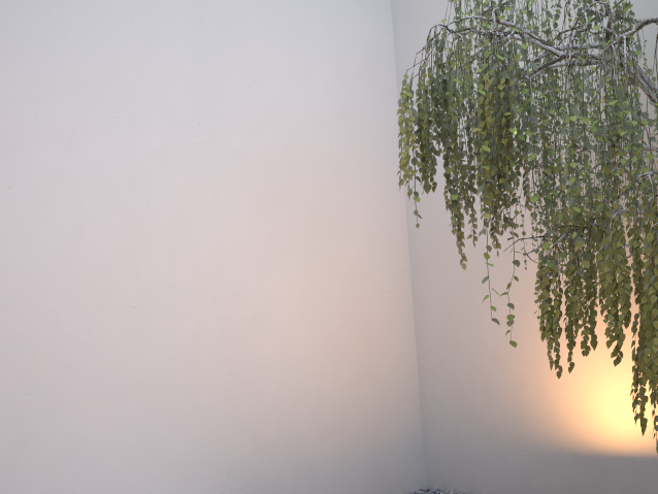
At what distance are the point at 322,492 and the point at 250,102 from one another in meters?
2.13

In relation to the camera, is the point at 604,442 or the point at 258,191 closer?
the point at 604,442

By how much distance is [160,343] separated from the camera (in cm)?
439

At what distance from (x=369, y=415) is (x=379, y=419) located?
0.25 feet

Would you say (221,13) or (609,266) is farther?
(221,13)

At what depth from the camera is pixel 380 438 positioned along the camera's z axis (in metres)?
5.11

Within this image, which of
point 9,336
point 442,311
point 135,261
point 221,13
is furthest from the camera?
point 442,311

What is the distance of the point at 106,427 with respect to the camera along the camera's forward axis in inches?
165

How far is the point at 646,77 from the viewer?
3.17 m

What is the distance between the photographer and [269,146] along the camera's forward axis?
489 centimetres

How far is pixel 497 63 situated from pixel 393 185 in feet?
8.48

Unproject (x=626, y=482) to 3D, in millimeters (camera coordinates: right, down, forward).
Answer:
(1490, 1175, 4085)

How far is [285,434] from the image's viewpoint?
4.73 m

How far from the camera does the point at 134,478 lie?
13.9 feet

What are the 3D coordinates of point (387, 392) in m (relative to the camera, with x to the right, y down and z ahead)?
(0.35, 0.87, 5.18)

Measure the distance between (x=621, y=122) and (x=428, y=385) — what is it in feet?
9.26

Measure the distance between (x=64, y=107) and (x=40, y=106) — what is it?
0.33 ft

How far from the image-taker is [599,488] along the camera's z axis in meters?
4.22

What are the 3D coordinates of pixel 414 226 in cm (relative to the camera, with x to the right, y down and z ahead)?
(51, -13, 536)

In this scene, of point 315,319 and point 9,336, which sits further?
point 315,319

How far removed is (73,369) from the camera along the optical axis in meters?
4.15

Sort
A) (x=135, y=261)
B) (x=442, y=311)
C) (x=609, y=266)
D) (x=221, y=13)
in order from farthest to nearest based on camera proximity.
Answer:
(x=442, y=311)
(x=221, y=13)
(x=135, y=261)
(x=609, y=266)

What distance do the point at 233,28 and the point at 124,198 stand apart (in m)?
1.10
